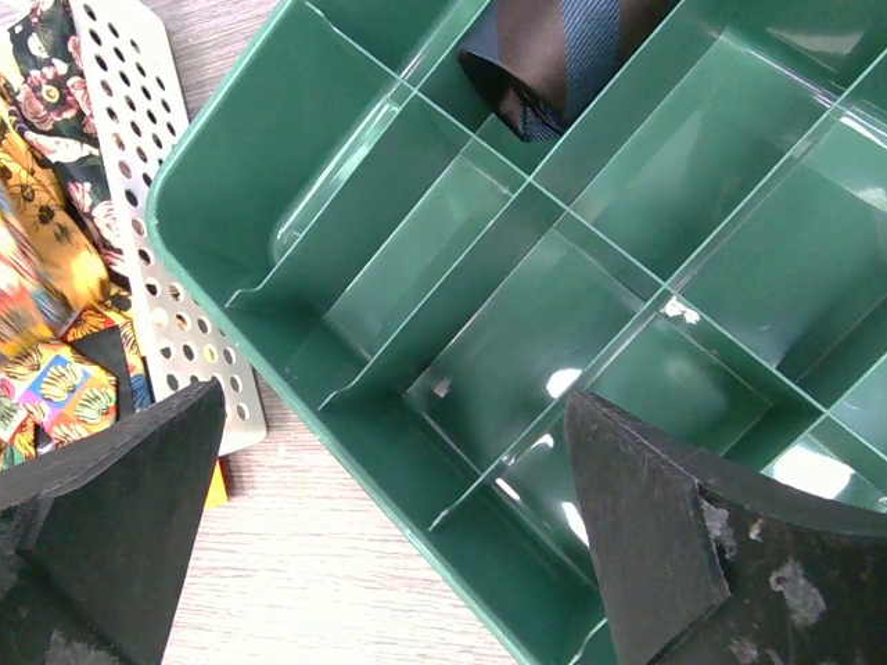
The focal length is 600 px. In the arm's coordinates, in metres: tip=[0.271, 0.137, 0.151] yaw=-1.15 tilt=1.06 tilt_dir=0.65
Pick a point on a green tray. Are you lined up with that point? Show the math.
Green tray: pixel (212, 208)
Going straight down, the gripper lands at: (509, 407)
Gap right in the picture ≈ -0.124 m
Gap up in the picture ≈ 0.092 m
Picture right, in the arm's axes = (cos(yaw), sin(yaw)) = (cos(-1.15), sin(-1.15)) = (0.408, -0.913)
Picture up, in the arm's axes = (-sin(yaw), cos(yaw)) = (0.913, 0.408)
Move = gap right × picture right + gap up × picture up = -0.124 × (0.408, -0.913) + 0.092 × (0.913, 0.408) = (0.033, 0.151) m
Goal = tip + move = (0.271, 0.137) + (0.033, 0.151) = (0.304, 0.288) m
Length of the move = √(0.033² + 0.151²) = 0.155 m
Lined up (within 0.02 m)? 0.155 ≥ 0.02, so no
